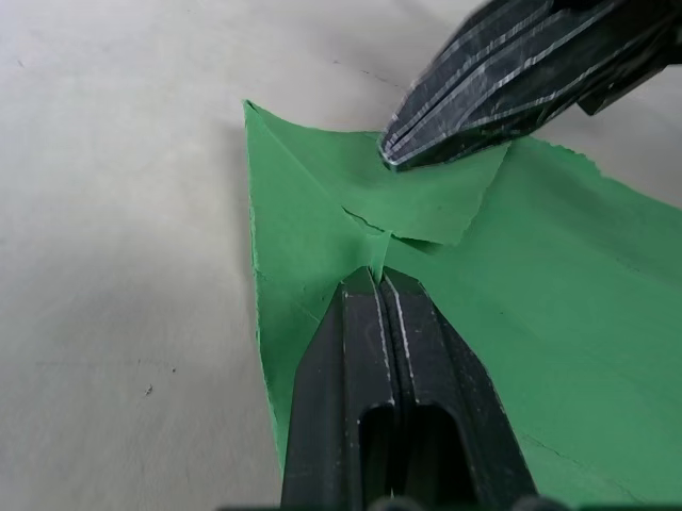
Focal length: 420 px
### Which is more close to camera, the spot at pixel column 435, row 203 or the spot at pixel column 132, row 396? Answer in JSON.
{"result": "spot at pixel column 132, row 396"}

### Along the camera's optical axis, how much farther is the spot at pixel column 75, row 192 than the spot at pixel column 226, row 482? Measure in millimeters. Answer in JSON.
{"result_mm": 24}

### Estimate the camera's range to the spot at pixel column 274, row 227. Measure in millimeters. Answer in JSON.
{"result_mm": 102}

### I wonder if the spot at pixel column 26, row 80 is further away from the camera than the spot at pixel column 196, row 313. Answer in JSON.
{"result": true}

